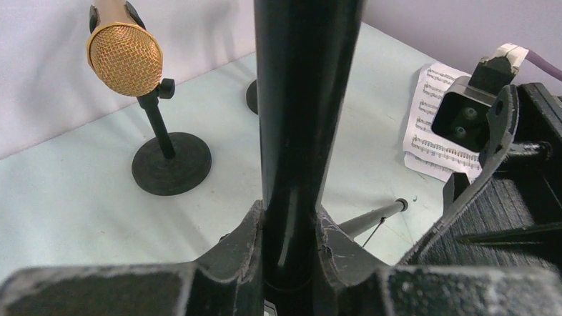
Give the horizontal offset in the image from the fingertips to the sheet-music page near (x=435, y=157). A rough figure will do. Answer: From here, 227 mm right.
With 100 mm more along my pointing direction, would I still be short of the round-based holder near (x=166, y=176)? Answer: Yes.
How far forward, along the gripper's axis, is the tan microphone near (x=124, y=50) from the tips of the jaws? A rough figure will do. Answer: 114 mm along the approach axis.
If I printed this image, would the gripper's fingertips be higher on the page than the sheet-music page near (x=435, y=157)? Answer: No.
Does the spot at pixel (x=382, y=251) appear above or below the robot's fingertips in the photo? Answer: The spot at pixel (x=382, y=251) appears below the robot's fingertips in the photo.
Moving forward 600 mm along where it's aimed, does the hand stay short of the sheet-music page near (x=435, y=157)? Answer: No.
